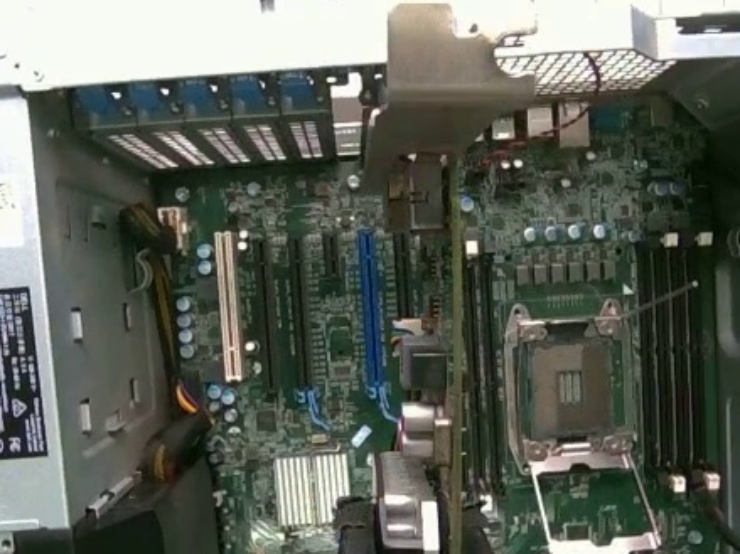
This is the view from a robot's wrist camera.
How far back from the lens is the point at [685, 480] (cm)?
It's about 38.0 cm away.
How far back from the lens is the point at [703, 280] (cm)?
It's about 39.6 cm away.
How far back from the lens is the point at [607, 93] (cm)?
It's about 36.1 cm away.
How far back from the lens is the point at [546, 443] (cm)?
It's about 39.0 cm away.
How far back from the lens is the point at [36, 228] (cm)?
It's about 24.7 cm away.
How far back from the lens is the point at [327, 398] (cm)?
It's about 39.0 cm away.
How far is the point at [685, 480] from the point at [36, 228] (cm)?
Looks like 36.4 cm.
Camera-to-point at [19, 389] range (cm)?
The depth is 24.5 cm.
